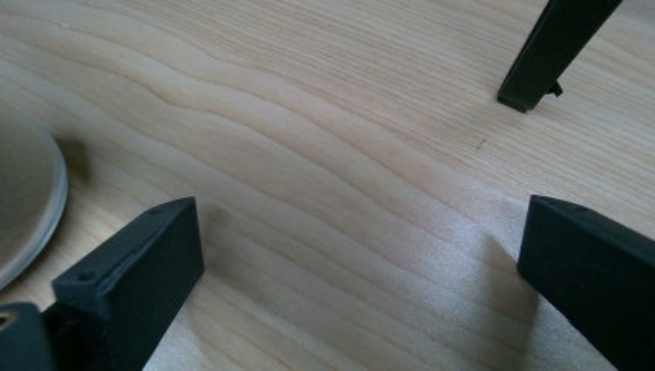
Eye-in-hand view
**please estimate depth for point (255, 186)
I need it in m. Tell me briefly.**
0.097 m from the camera.

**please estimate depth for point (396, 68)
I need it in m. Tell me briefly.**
0.119 m from the camera.

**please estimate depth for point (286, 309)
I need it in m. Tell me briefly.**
0.082 m from the camera.

